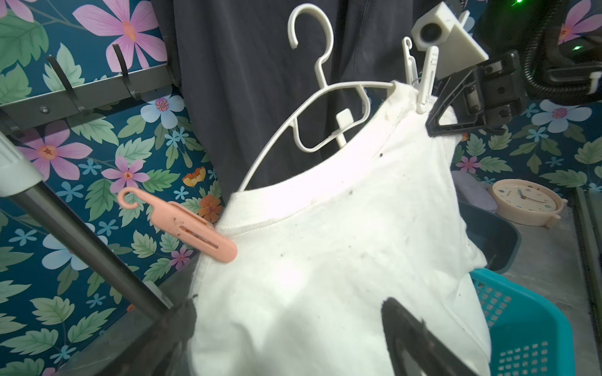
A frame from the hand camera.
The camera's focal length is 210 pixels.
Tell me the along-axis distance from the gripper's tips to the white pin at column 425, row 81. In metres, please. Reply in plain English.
The approach-axis offset between the TCP and the white pin at column 425, row 81 is 0.189 m.

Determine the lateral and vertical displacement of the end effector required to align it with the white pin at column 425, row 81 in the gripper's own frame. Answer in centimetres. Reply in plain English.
The in-plane displacement from the gripper axis to the white pin at column 425, row 81 amounts to 14.5 cm right and 8.4 cm up.

